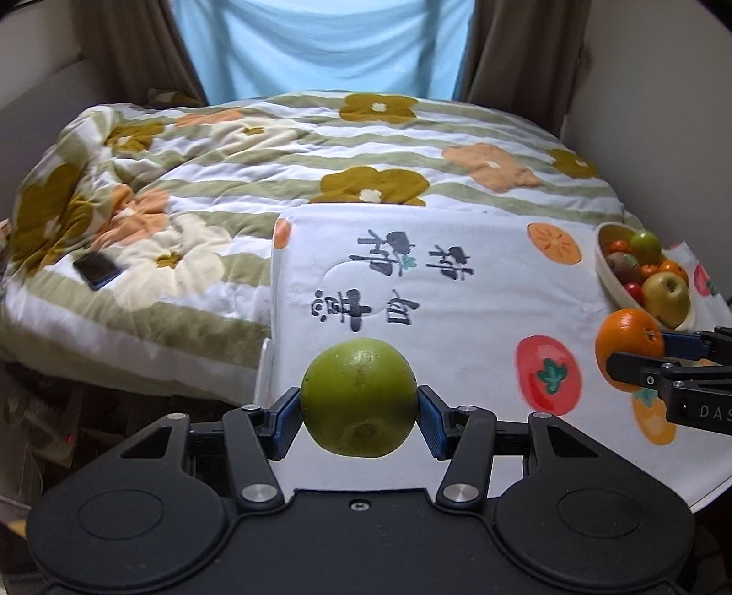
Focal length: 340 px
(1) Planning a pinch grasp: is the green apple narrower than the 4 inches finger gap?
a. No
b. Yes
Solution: b
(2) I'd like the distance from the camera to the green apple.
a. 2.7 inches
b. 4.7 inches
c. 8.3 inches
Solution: b
